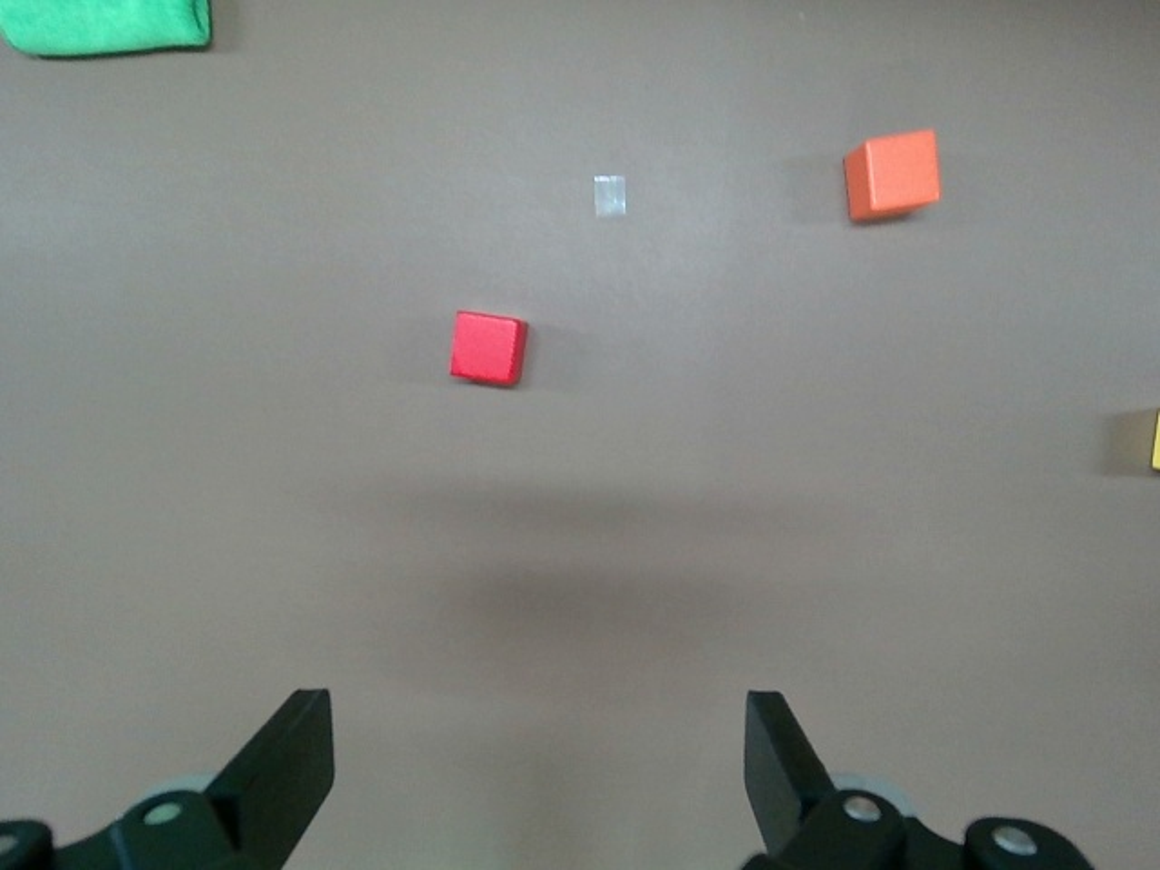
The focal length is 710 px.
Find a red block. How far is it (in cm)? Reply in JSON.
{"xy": [490, 343], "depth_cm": 53.0}
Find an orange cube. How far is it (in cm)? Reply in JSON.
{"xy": [892, 171], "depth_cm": 50.0}
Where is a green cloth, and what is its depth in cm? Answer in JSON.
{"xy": [118, 28], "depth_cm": 52.8}
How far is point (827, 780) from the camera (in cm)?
11.6
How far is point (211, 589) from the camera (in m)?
0.62
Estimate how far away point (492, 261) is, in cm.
56.4
